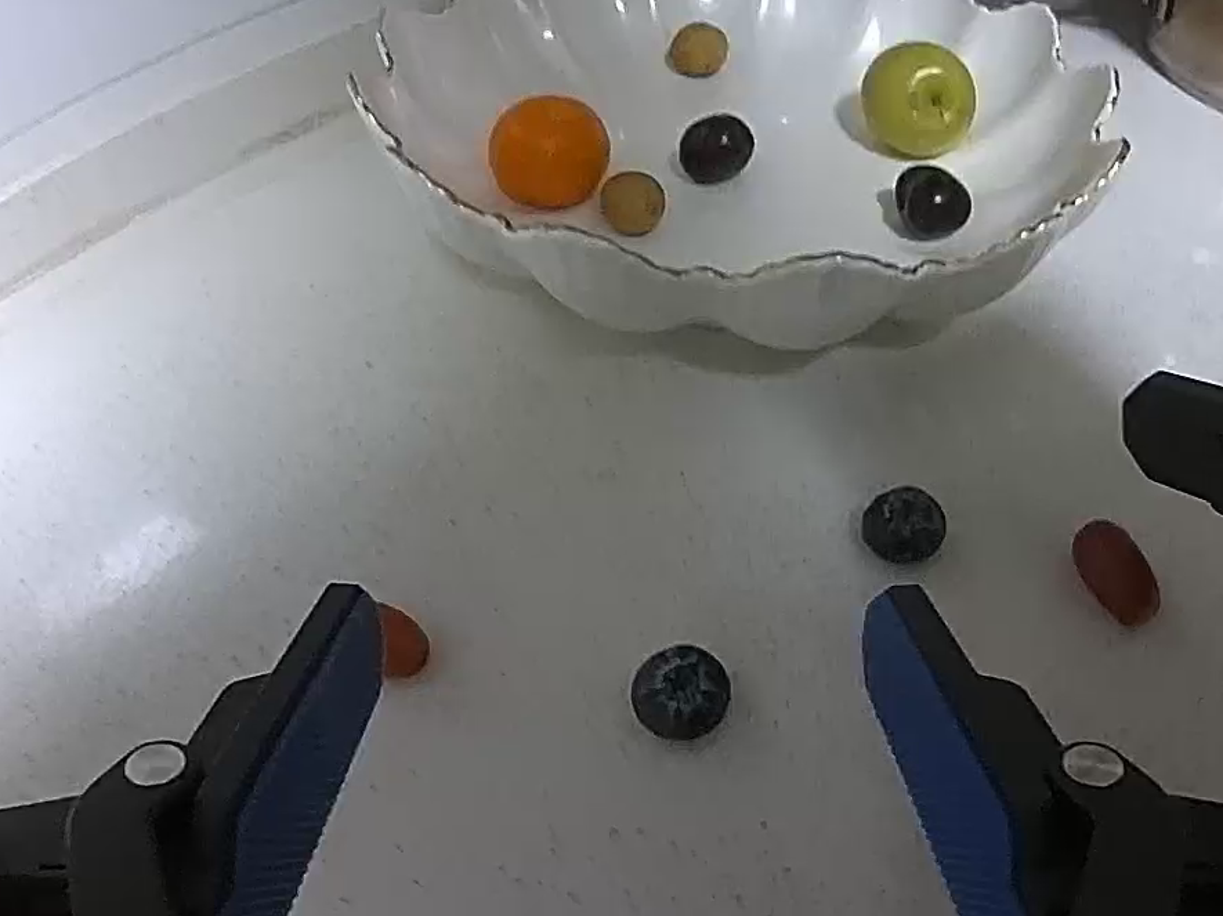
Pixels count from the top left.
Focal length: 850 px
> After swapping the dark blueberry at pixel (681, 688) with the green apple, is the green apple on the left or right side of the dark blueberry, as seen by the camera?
left
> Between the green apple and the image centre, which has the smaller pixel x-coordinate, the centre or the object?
the centre
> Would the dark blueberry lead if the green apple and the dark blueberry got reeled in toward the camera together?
yes
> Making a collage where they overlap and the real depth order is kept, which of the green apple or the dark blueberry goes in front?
the dark blueberry
